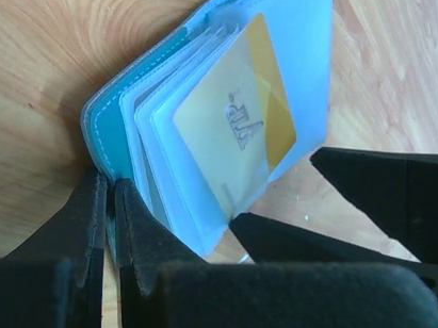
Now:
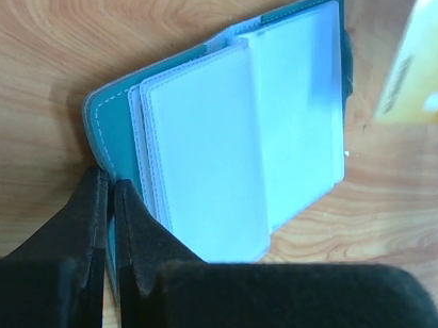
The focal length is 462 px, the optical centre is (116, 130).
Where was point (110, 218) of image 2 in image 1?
on the gripper
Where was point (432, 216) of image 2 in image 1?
hidden
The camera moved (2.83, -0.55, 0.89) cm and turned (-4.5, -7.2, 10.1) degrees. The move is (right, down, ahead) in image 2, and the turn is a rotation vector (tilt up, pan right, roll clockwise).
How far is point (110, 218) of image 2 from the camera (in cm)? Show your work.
Match in image 1: it moves with the camera, so can't triangulate
Depth by eye ~ 12.7 cm
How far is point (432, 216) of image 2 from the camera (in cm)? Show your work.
Match in image 1: hidden, so can't triangulate
Depth by eye ~ 41.2 cm
